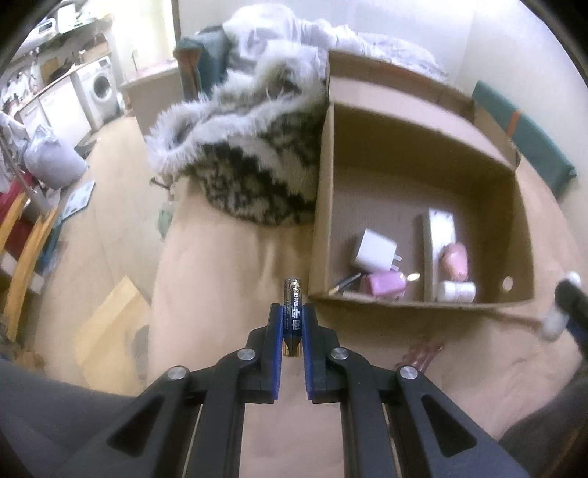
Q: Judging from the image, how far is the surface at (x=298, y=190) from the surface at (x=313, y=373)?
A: 21.9 cm
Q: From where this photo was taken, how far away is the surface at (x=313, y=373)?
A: 7.3 cm
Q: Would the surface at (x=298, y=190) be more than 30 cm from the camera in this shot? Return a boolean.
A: false
